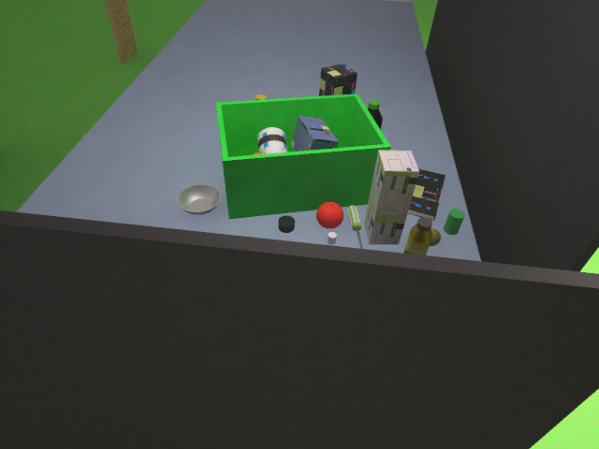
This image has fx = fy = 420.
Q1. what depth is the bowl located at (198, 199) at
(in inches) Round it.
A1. The bowl located at (198, 199) sits about 42 in away.

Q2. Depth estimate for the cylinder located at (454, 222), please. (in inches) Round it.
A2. Its depth is about 39 in.

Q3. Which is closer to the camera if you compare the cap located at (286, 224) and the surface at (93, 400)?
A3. The surface at (93, 400) is closer to the camera.

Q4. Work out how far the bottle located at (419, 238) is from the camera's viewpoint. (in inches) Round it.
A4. Depth: 35 in.

